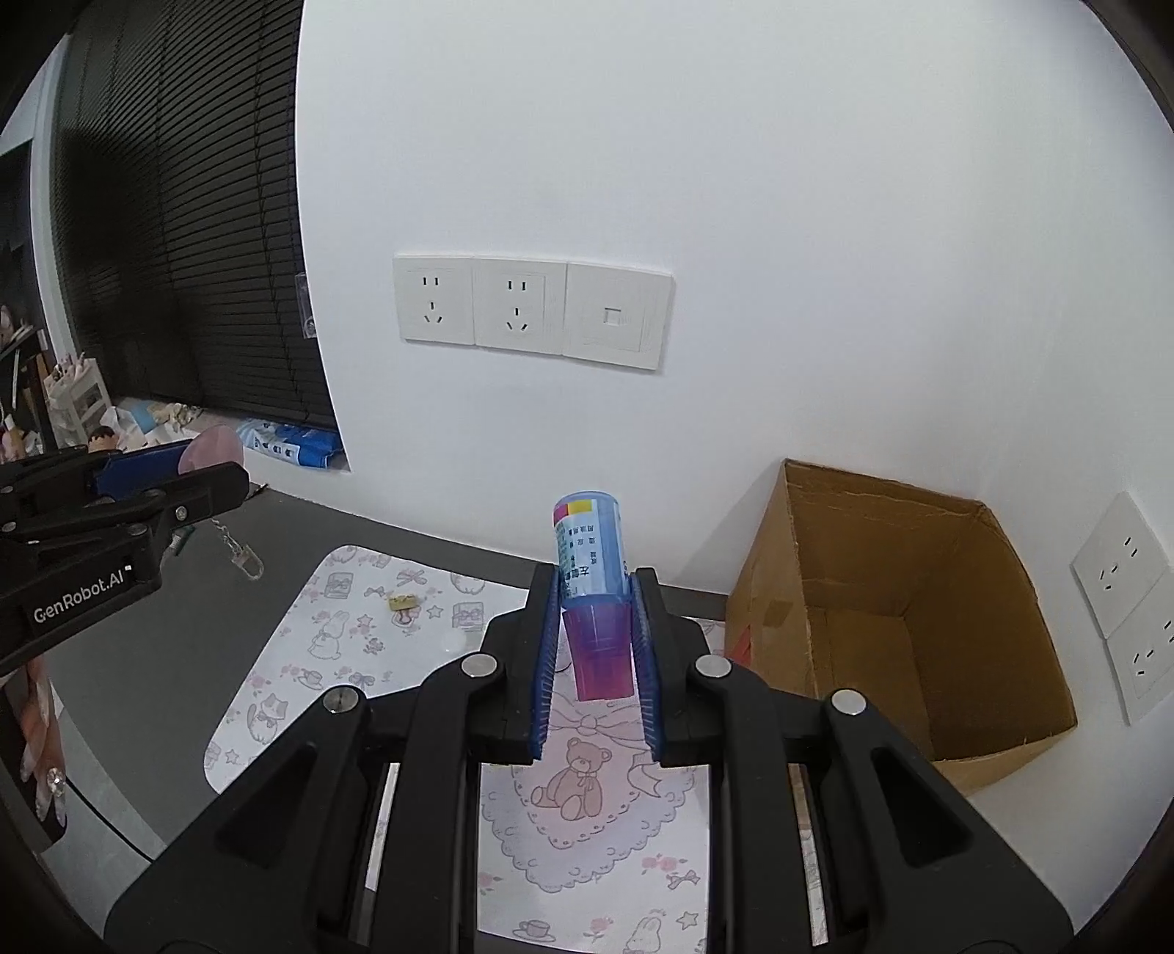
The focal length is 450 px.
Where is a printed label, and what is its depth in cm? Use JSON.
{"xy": [591, 588], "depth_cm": 11.6}
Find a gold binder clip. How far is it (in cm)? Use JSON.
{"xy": [402, 604], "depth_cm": 49.7}
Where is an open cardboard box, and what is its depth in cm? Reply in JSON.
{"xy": [881, 624], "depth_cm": 47.4}
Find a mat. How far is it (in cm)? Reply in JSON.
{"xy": [588, 830], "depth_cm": 30.9}
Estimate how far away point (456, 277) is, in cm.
37.6
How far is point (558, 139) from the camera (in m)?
0.289
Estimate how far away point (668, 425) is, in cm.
42.6
